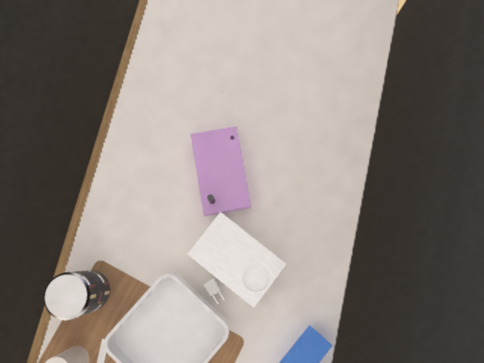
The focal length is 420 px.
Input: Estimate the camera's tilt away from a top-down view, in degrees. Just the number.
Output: 10
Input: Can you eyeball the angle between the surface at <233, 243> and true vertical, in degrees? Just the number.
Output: 90
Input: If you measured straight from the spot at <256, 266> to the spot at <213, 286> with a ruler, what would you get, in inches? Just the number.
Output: 3.9
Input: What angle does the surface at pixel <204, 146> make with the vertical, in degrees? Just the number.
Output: 90
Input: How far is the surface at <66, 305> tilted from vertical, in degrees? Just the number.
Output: 90
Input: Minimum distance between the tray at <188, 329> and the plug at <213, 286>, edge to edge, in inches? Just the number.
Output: 0.4
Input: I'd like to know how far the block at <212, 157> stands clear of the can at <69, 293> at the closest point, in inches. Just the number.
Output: 8.3
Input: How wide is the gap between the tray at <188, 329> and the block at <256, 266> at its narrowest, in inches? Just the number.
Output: 1.8
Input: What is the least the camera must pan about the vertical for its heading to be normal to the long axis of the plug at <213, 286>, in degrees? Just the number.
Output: 57
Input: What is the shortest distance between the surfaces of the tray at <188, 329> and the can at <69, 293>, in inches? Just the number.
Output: 1.8
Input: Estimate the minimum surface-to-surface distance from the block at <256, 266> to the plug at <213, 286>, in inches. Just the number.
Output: 0.3
